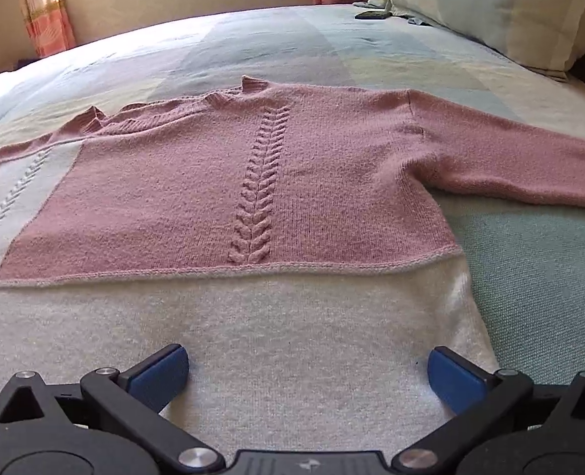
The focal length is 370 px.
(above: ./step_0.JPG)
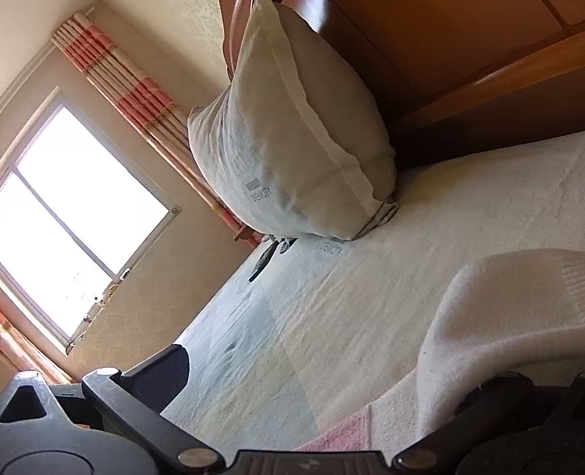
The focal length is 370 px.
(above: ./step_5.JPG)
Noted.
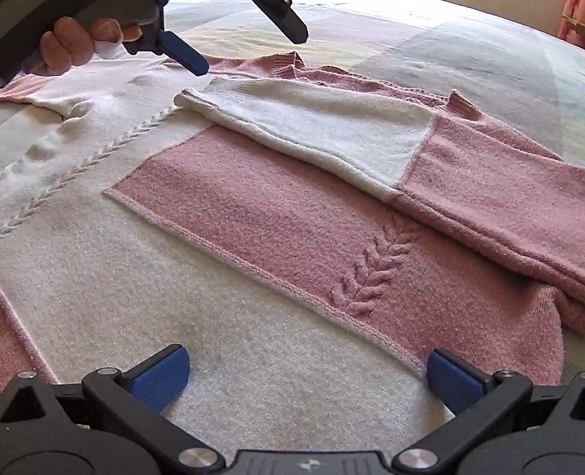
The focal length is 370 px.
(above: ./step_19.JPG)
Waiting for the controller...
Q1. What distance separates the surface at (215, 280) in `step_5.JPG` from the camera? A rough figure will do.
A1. Approximately 2.43m.

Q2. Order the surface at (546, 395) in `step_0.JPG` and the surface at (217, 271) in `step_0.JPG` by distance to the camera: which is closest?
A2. That's the surface at (546, 395) in `step_0.JPG`.

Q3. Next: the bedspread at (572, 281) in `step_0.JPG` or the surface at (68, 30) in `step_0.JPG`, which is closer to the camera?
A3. The bedspread at (572, 281) in `step_0.JPG`.

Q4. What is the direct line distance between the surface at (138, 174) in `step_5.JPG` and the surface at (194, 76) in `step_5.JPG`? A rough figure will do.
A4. It comes to 0.75m.

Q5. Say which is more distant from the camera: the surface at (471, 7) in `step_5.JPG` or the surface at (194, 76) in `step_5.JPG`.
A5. It would be the surface at (194, 76) in `step_5.JPG`.

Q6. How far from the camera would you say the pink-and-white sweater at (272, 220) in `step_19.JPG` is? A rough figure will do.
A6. Maybe 0.20m.

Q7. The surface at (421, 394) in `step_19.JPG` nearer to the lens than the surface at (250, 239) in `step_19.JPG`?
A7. yes

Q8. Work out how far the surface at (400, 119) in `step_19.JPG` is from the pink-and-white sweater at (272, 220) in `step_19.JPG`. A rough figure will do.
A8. It's about 0.15m.

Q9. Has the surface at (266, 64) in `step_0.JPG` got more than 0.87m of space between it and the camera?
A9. no

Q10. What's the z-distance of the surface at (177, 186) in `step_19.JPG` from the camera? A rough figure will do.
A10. The surface at (177, 186) in `step_19.JPG` sits about 0.23m away.

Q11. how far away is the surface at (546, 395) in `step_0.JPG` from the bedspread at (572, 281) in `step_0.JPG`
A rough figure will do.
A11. Straight line: 0.13m.

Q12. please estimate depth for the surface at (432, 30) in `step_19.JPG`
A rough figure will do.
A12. The depth is 0.60m.

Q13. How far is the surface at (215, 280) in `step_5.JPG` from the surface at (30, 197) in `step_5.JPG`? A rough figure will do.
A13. ~1.61m

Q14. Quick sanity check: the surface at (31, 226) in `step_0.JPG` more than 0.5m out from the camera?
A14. no

